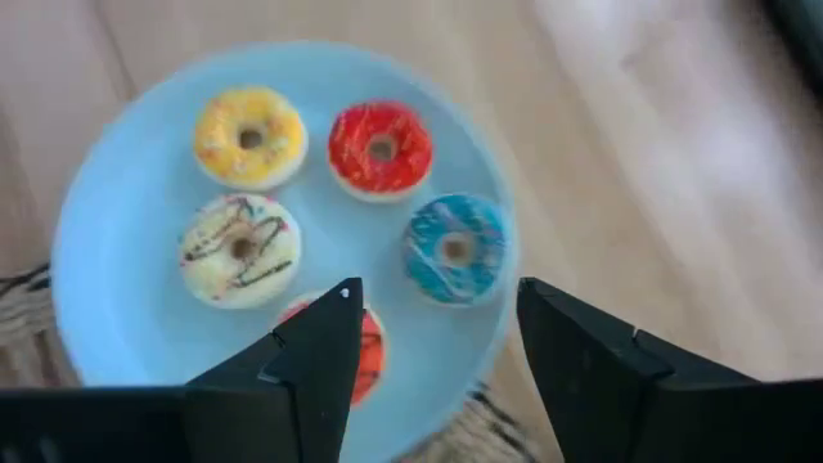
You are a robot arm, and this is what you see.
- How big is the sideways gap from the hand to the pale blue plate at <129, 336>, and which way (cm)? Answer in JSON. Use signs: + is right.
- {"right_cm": -12.1}
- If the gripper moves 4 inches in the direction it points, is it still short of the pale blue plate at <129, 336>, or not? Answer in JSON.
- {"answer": false}
